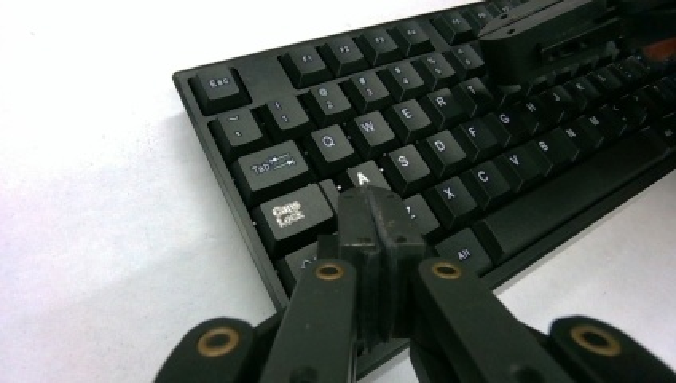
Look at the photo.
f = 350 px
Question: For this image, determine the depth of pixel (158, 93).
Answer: about 15.1 centimetres

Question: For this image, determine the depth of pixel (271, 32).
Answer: about 18.1 centimetres

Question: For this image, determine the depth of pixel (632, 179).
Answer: about 15.8 centimetres

